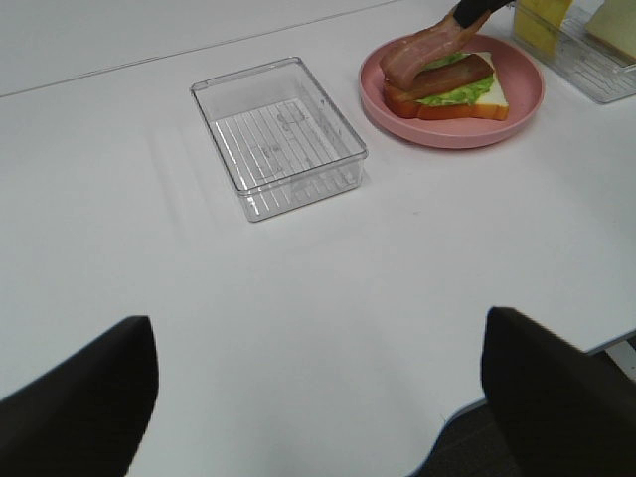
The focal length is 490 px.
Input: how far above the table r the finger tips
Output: 9.7in
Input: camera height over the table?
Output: 14.1in
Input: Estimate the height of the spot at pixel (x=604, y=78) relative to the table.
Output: 1.3in
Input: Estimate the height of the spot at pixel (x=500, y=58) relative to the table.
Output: 0.9in
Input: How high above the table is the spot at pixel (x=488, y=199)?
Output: 0.0in
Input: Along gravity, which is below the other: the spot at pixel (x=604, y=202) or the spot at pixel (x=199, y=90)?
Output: The spot at pixel (x=604, y=202)
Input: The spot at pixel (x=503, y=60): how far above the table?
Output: 0.9in
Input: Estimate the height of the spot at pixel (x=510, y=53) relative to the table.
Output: 1.2in
